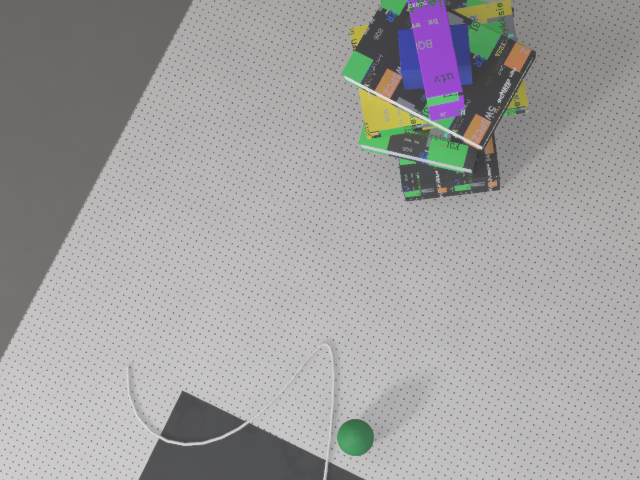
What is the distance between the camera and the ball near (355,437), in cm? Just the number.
176
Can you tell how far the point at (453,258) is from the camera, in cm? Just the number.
183
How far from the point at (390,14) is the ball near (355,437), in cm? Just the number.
48
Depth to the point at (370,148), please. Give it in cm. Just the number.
178
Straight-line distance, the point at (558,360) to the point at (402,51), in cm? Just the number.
42
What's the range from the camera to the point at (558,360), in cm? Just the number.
179
